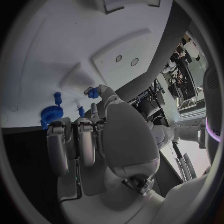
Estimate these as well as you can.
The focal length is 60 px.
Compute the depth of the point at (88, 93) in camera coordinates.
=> That's 14 centimeters.
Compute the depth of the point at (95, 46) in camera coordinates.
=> That's 6 centimeters.
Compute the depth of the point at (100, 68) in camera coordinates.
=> That's 10 centimeters.
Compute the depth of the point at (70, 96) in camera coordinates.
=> That's 12 centimeters.
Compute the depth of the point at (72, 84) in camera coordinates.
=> That's 9 centimeters.
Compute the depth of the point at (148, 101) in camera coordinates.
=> That's 142 centimeters.
